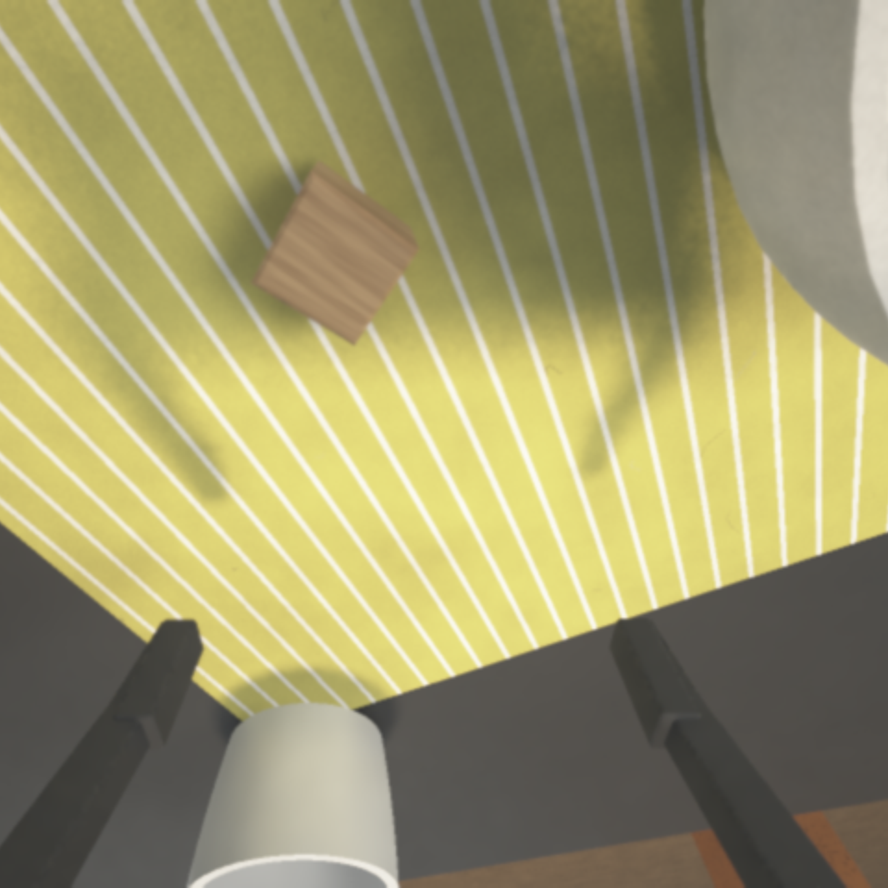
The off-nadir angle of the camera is 34 degrees.
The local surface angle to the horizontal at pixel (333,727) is 83 degrees.
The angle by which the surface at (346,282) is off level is 0 degrees.
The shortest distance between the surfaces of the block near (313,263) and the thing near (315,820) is 173 millimeters.
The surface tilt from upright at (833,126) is 1 degree.
